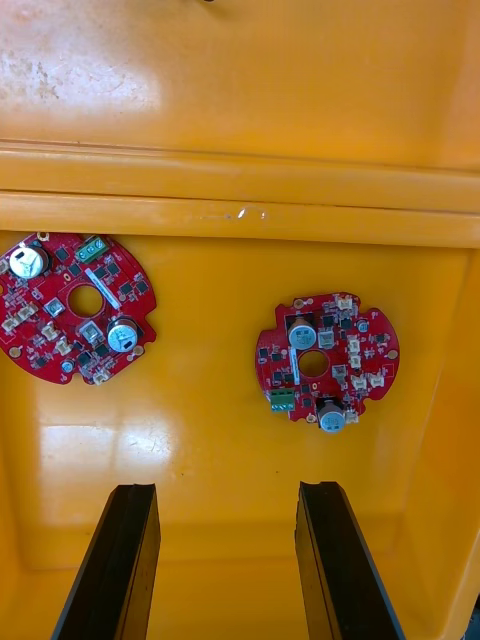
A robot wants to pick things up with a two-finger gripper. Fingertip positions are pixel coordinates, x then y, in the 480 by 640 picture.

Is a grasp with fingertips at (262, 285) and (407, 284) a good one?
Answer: No

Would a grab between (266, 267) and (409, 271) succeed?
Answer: No

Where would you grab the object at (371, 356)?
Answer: [[271, 322], [408, 328]]

